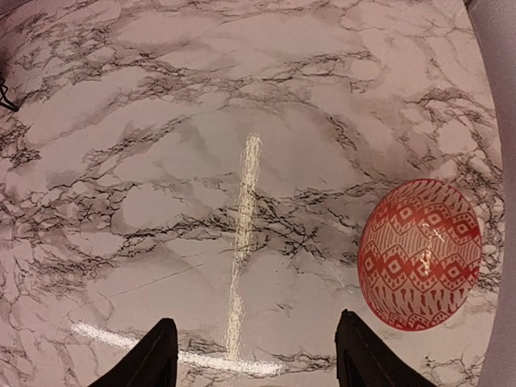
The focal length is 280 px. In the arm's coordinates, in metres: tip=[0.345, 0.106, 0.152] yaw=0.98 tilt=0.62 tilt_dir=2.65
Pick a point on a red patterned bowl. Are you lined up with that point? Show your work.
Red patterned bowl: at (420, 253)
Going straight down, the gripper lands at: (263, 277)
Error right in the image ≈ 0.145 m
Error up in the image ≈ 0.014 m
Image right, in the arm's axes = (cos(yaw), sin(yaw)) = (cos(0.98), sin(0.98)) = (0.557, 0.830)
Image up, in the arm's axes = (-sin(yaw), cos(yaw)) = (-0.830, 0.557)
Move = error right × image right + error up × image up = 0.145 × (0.557, 0.830) + 0.014 × (-0.830, 0.557) = (0.069, 0.128) m
Target = tip + move = (0.345, 0.106) + (0.069, 0.128) = (0.414, 0.234) m
Length of the move = √(0.069² + 0.128²) = 0.145 m
Lined up (within 0.02 m)? 0.145 ≥ 0.02, so no
